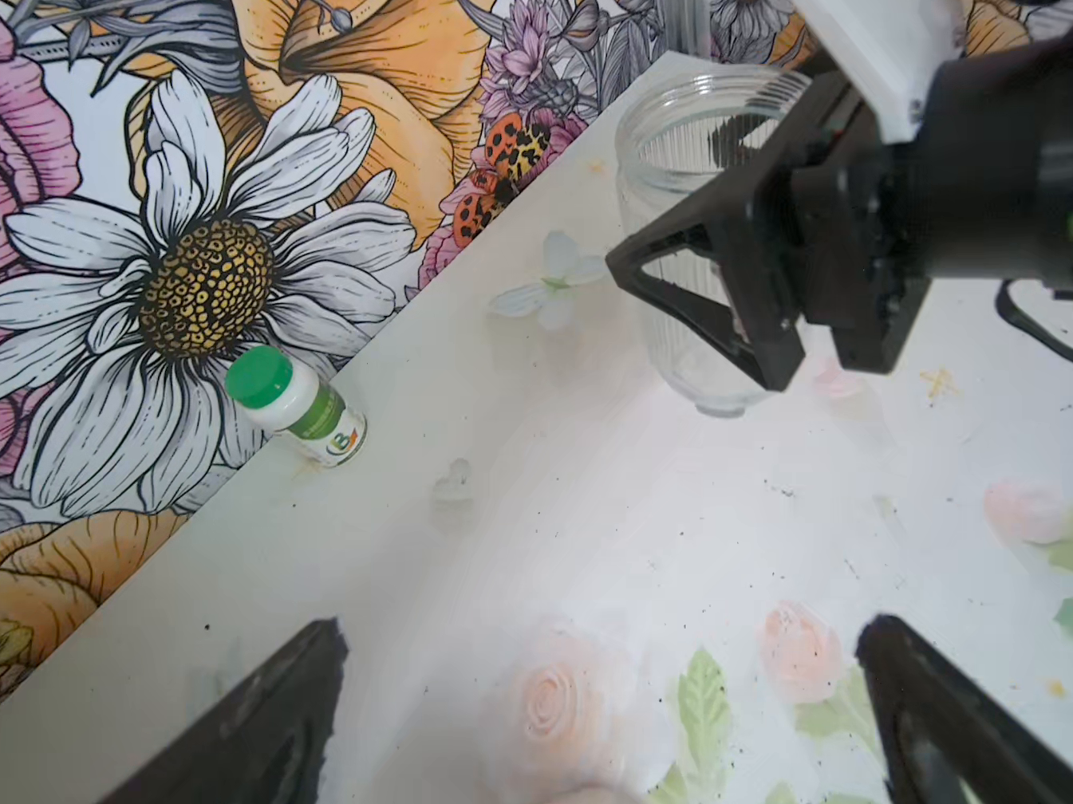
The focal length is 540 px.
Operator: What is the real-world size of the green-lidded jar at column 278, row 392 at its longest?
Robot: 105 mm.
